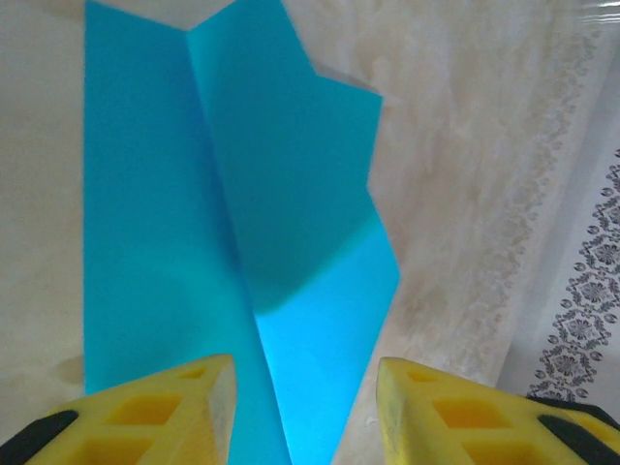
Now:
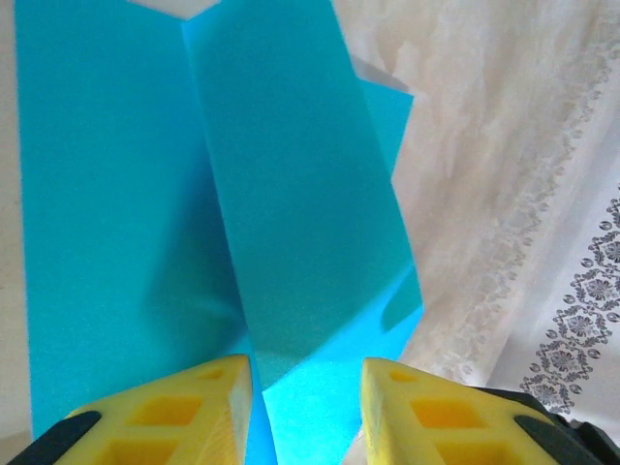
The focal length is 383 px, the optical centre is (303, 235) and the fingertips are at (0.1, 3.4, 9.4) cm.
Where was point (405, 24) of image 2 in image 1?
[378, 42]
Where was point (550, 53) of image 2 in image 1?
[511, 67]
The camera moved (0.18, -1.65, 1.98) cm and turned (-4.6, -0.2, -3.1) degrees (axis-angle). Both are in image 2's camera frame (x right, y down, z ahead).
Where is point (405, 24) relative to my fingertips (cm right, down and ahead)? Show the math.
Same point in image 1: (378, 42)
Lens distortion: small
With the camera's turn undone = (378, 42) rotated by (4.6, 0.2, 3.1) degrees = (394, 6)
Disparity in y = 6 − 24 = -18 px
Pixels from centre = 6 − 235 = -229 px
Depth = (focal length × move down − pixels from centre × move ahead) ÷ disparity = (383 × (-1.65) − (-229) × 1.98) ÷ (-18) = (-631.95 − (-453.42)) ÷ (-18) = -178.53 ÷ (-18) = 9.9 cm
Right of the camera = (x − centre x) × depth ÷ focal length = (405 − 303) × 9.9 ÷ 383 = 2.6 cm
Down from the camera = (y − centre y) × depth ÷ focal length = (24 − 235) × 9.9 ÷ 383 = -5.5 cm
From the fingertips = (right, down, depth) − fingertips = (2.6, -5.5, 9.9) − (0.1, 3.4, 9.4) = (2.5, -8.9, 0.5) cm
Would the fingertips close on that exact spot? no
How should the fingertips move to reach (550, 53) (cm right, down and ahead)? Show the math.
Same point in image 1: (511, 67)
Lens distortion: small
With the camera's turn undone = (511, 67) rotated by (4.6, 0.2, 3.1) degrees = (531, 41)
Disparity in x = 531 − 550 = -19 px
Pixels from centre = 531 − 303 = 228 px
Depth = (focal length × move right − pixels from centre × move ahead) ÷ disparity = (383 × 0.18 − 228 × 1.98) ÷ (-19) = (68.94 − 451.44) ÷ (-19) = -382.5 ÷ (-19) = 20.1 cm
Right of the camera ≈ 13.2 cm
Down from the camera ≈ -9.7 cm
From the fingertips = (right, down, depth) − fingertips = (13.2, -9.7, 20.1) − (0.1, 3.4, 9.4) = (13.1, -13.1, 10.7) cm
Would the fingertips close on that exact spot? no
